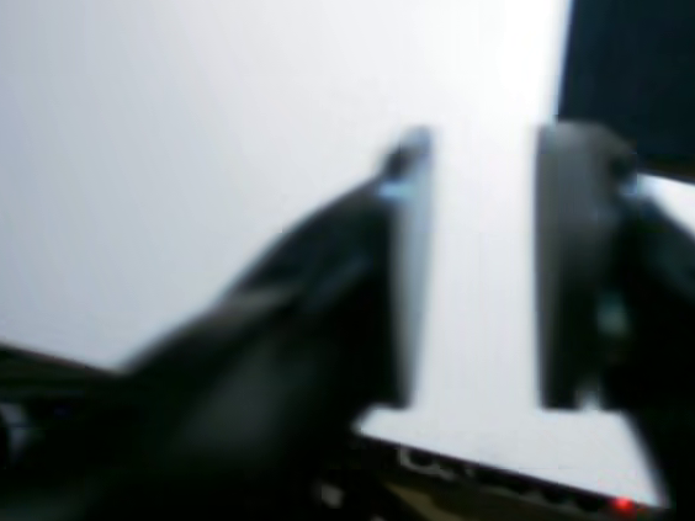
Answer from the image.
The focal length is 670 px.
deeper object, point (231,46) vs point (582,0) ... Point (231,46)
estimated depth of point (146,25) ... 10.0 in
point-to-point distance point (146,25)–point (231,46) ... 1.3 in
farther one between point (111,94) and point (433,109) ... Point (111,94)
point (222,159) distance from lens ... 9.3 in
